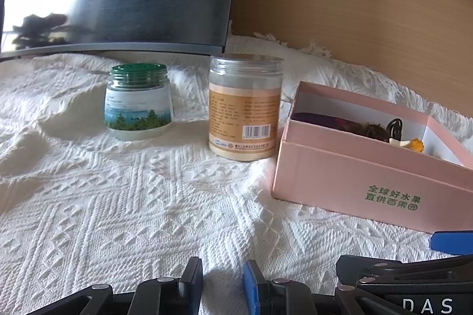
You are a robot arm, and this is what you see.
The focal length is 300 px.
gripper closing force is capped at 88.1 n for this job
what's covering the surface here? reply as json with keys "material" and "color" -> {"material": "textured fabric", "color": "white"}
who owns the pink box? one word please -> unknown
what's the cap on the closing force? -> 88.1 n
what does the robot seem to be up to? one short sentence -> it seems to be facing some jars and an open container, maybe to pick something up, but the exact task isn't clear.
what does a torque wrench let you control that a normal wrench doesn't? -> how tight a bolt gets
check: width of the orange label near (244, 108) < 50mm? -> No
